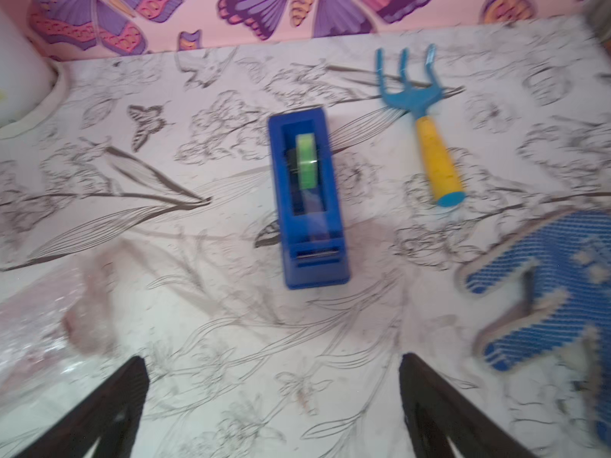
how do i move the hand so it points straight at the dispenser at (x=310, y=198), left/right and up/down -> 0.03 meters to the right, then 0.00 meters up.
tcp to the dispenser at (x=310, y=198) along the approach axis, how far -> 0.16 meters.
